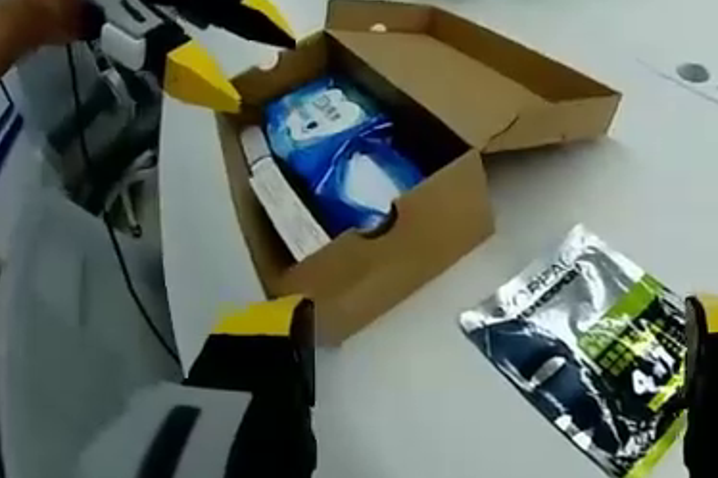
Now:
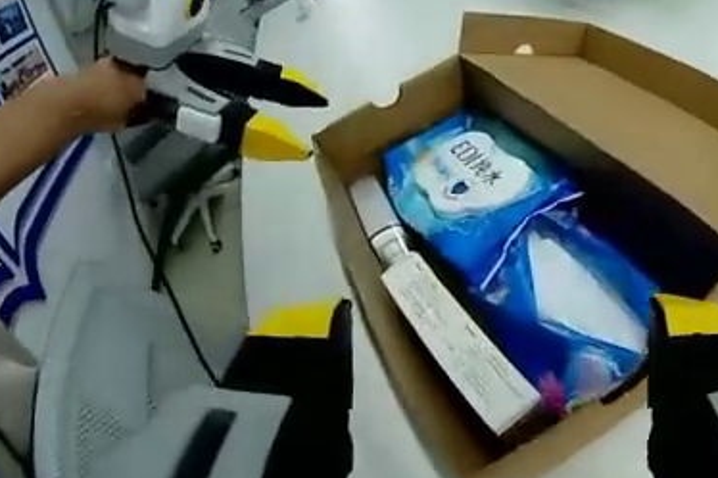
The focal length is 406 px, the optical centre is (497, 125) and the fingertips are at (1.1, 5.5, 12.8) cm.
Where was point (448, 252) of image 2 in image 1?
[297, 166]
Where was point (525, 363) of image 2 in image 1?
[329, 226]
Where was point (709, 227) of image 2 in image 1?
[456, 134]
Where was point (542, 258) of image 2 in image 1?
[357, 166]
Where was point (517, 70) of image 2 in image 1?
[365, 41]
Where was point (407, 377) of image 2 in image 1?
[256, 239]
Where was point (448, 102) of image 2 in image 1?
[315, 67]
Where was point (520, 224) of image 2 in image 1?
[344, 143]
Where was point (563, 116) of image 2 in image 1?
[383, 71]
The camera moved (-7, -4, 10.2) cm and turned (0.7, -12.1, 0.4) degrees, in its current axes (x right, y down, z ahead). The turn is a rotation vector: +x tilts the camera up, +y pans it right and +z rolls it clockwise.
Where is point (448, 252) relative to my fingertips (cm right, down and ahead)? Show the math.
Same point in image 1: (297, 166)
Lens distortion: large, but it has little effect on this depth
Corrected for the turn = (297, 166) rotated by (-0.7, 12.1, -0.4) degrees = (395, 169)
Disparity in y = 169 - 252 = -83 px
Pixels from centre = 169 - 125 = 44 px
Depth = (focal length × move down - pixels from centre × move ahead) / disparity = (406 × (-4) - 44 × 10.2) / (-83) = (-1624 - 448.8) / (-83) = -2072.8 / (-83) = 25.0 cm
Right of the camera ≈ -3.1 cm
Down from the camera ≈ 8.1 cm
From the fingertips = (right, down, depth) - fingertips = (-3.1, 8.1, 25.0) - (1.1, 5.5, 12.8) = (-4.2, 2.6, 12.2) cm
Between the fingers? no
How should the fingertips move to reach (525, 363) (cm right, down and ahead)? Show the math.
Same point in image 1: (329, 226)
Lens distortion: too large to triangulate
Depth ≈ 17.5 cm
Right of the camera ≈ 1.4 cm
Down from the camera ≈ 11.7 cm
From the fingertips = (right, down, depth) - fingertips = (1.4, 11.7, 17.5) - (1.1, 5.5, 12.8) = (0.3, 6.2, 4.7) cm
Between the fingers? no
